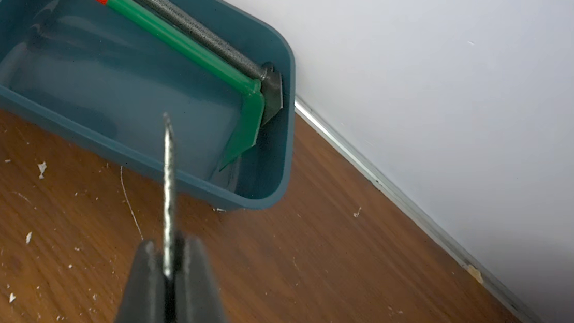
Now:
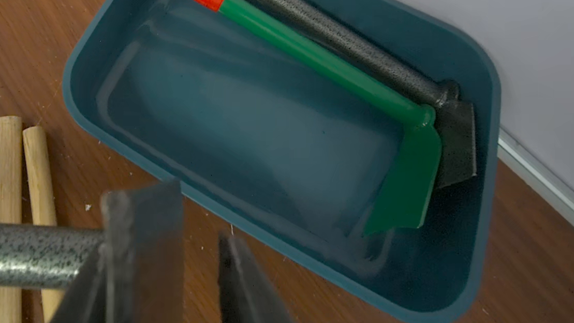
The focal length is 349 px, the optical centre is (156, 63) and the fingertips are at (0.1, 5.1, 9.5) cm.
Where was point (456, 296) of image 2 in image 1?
[276, 186]
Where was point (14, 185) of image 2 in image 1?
out of view
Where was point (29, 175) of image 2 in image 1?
out of view
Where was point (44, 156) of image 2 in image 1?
out of view
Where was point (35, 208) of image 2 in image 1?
out of view
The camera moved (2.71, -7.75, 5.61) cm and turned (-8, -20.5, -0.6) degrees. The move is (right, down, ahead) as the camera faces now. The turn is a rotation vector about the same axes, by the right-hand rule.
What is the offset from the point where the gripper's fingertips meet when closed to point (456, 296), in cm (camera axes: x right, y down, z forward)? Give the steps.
In image 1: (276, 186)
Lens distortion: small
Corrected for the turn = (276, 186) rotated by (8, 20.5, 0.6) degrees = (432, 155)
Disparity in y = 155 - 296 = -141 px
Pixels from centre = 155 - 63 = 92 px
Depth = (focal length * move down - pixels from centre * move ahead) / disparity = (349 * (-7.75) - 92 * 5.61) / (-141) = (-2704.75 - 516.12) / (-141) = -3220.87 / (-141) = 22.8 cm
Right of the camera ~ 19.6 cm
Down from the camera ~ 14.3 cm
Offset = (right, down, depth) - fingertips = (19.6, 14.3, 22.8) - (0.1, 5.1, 9.5) = (19.5, 9.2, 13.3) cm
Is that point where the fingertips would close? no
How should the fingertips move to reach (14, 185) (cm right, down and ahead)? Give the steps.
In image 1: out of view, so can't triangulate
Depth by eye ~ 32.3 cm
Right of the camera ~ -13.3 cm
Down from the camera ~ 10.6 cm
Offset = (right, down, depth) - fingertips = (-13.3, 10.6, 32.3) - (0.1, 5.1, 9.5) = (-13.4, 5.5, 22.8) cm
Is that point where the fingertips would close? no
